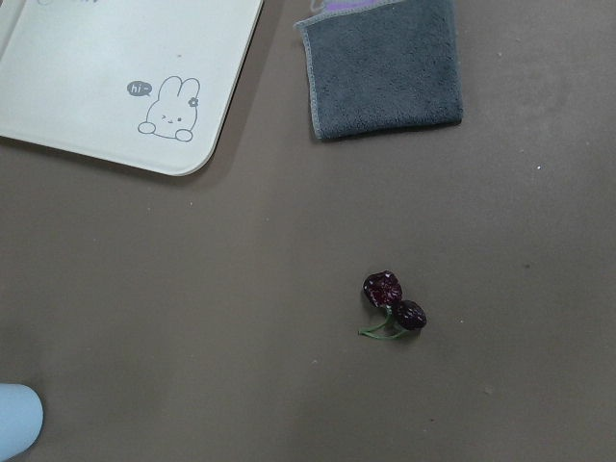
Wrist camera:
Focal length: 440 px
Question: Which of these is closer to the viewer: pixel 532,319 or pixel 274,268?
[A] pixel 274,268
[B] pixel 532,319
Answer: B

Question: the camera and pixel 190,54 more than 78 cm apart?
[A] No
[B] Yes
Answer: A

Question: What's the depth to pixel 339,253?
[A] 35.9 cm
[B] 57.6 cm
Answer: A

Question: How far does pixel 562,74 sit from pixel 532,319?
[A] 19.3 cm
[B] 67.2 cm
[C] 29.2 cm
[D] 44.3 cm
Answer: A

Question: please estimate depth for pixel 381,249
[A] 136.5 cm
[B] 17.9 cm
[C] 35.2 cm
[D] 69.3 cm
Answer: C

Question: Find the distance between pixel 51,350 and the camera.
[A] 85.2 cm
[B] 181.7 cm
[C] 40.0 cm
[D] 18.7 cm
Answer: C

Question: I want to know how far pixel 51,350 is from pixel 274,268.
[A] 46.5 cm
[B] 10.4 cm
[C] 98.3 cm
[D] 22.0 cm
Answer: D

